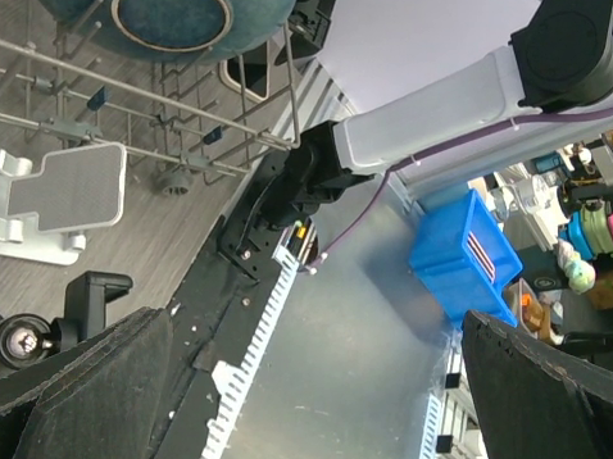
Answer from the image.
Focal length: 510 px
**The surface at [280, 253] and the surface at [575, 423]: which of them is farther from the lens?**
The surface at [280, 253]

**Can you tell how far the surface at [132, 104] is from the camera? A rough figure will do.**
0.54 metres

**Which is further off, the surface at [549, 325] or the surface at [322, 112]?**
The surface at [549, 325]

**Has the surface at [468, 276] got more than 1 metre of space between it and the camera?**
No

